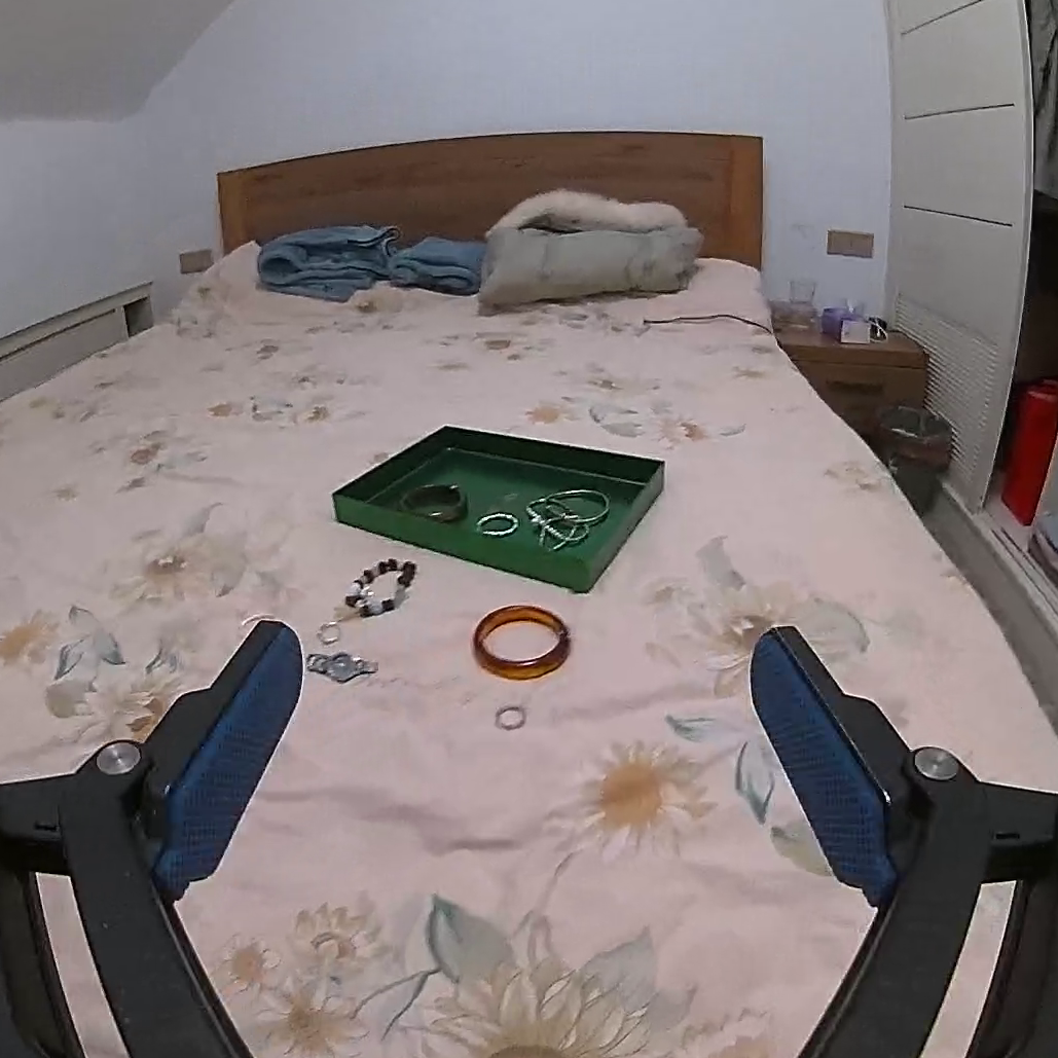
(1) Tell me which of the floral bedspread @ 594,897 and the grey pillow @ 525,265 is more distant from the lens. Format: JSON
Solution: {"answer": "grey pillow"}
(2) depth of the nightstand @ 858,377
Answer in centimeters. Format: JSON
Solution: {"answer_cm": 160}
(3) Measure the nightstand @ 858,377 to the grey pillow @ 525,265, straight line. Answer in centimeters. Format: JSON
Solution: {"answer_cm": 97}
